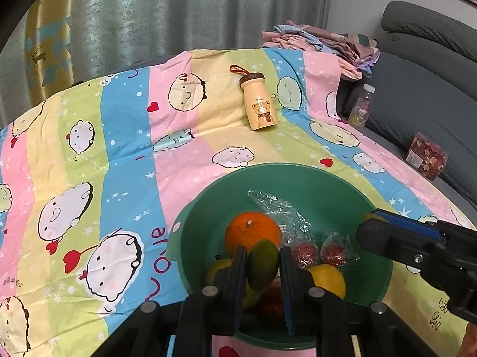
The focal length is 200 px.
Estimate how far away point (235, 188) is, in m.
0.237
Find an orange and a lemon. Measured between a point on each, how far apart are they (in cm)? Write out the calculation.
Orange: pixel (249, 227), depth ~ 21.5 cm
Lemon: pixel (327, 277), depth ~ 17.7 cm
Difference across the image ~ 8.7 cm
Depth difference = 21.5 - 17.7 = 3.8 cm
Distance = sqrt(difference across the image**2 + depth difference**2) = sqrt(8.7**2 + 3.8**2) = 9.5 cm
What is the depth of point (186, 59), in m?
0.357
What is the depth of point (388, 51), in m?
0.583
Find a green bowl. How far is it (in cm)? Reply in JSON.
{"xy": [327, 200], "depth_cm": 25.1}
